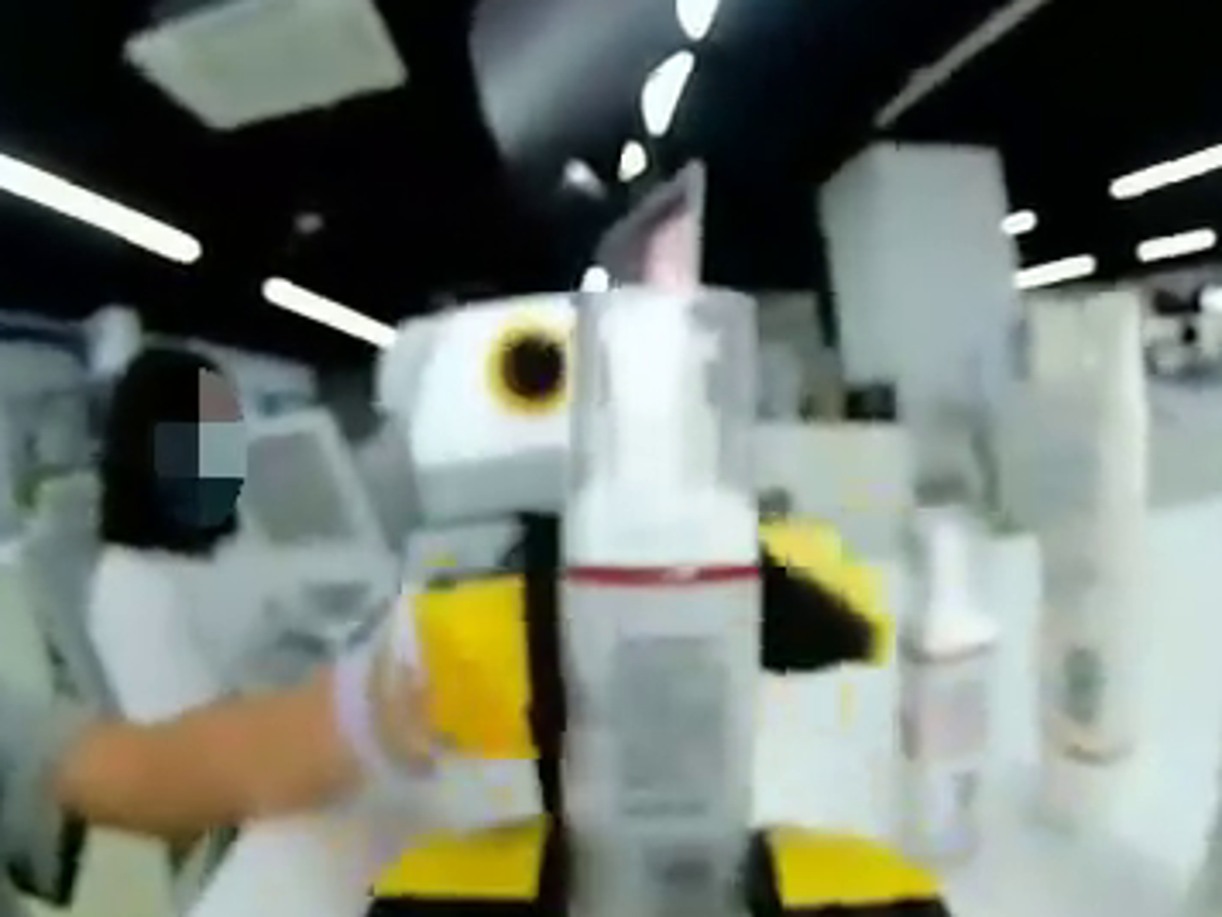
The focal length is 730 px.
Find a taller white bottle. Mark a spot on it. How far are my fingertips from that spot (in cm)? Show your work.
Where the fingertips would meet: at (727, 809), depth ~ 12.8 cm
Taller white bottle: at (664, 513), depth ~ 9.3 cm
Ahead = object depth - fingertip depth = 9.3 - 12.8 = -3.5 cm
Right of the fingertips ~ -1.2 cm
Down from the fingertips ~ -5.5 cm
Total distance = sqrt(ahead**2 + right**2 + down**2) = sqrt((-3.5)**2 + (-1.2)**2 + (-5.5)**2) = 6.6 cm
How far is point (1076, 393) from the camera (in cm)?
20.7
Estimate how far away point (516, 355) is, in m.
0.209
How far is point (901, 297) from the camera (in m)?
4.299
